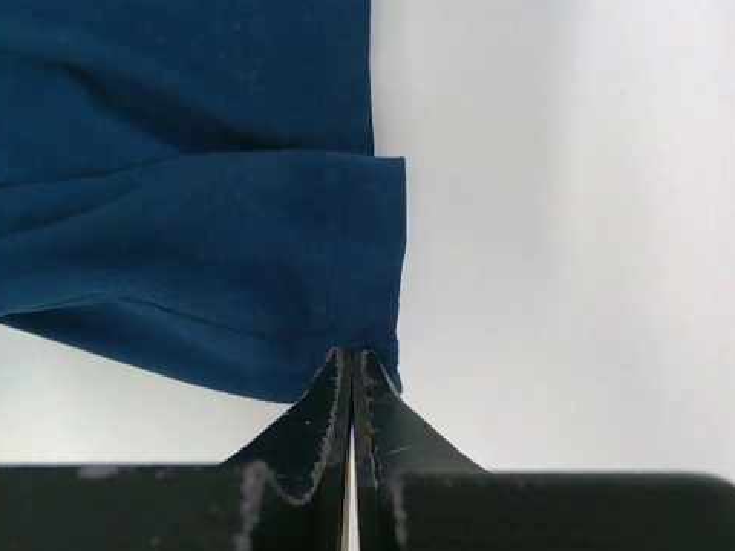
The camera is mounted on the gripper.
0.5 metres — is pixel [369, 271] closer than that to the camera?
yep
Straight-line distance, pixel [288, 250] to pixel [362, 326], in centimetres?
It's about 4.1 centimetres.
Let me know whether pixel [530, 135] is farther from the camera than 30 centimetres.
nope
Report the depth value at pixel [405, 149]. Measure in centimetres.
About 23.3 centimetres from the camera.
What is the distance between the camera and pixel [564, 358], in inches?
Pixel [564, 358] sits about 9.6 inches away.
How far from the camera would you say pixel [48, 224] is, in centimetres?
The depth is 23.5 centimetres.
